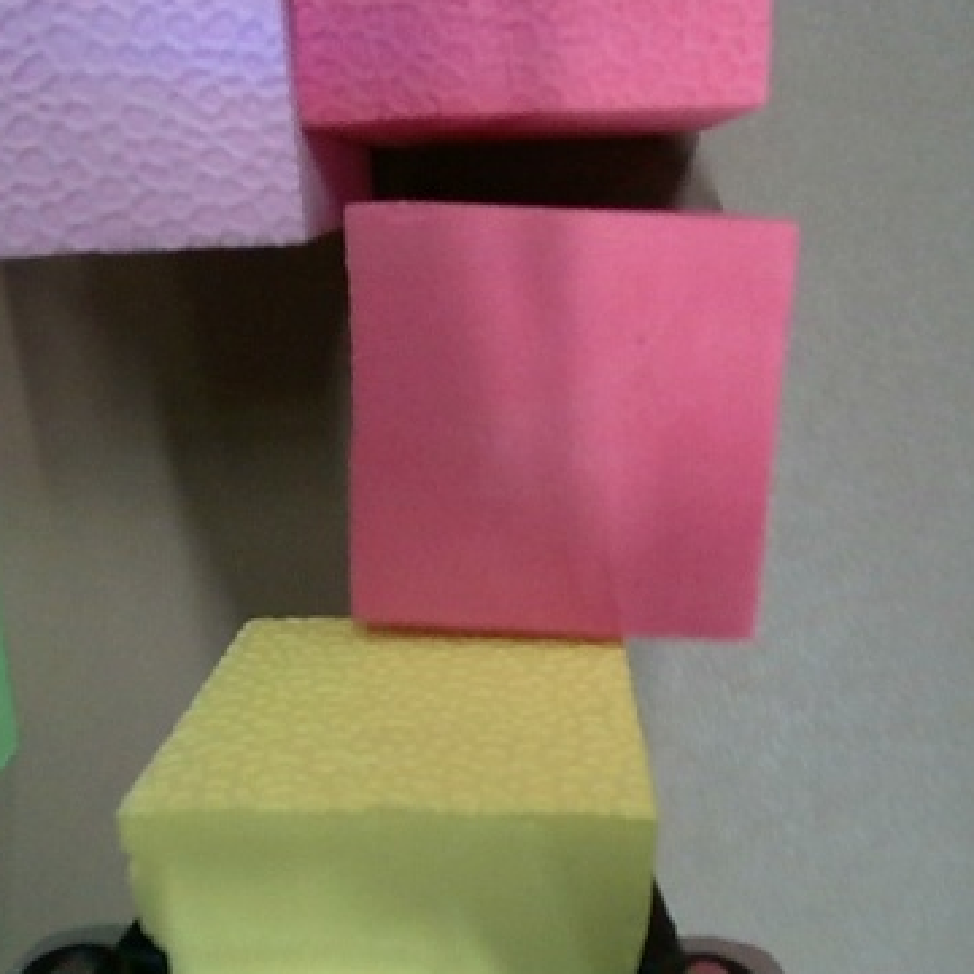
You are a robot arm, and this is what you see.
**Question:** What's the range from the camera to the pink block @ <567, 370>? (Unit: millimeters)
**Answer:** About 139 mm.

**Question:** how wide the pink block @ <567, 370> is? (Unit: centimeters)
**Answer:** My estimate is 5.6 cm.

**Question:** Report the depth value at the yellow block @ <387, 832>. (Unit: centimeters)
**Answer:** Somewhere near 11.7 cm.

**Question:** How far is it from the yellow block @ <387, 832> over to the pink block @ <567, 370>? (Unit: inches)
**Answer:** Close to 2.5 in.

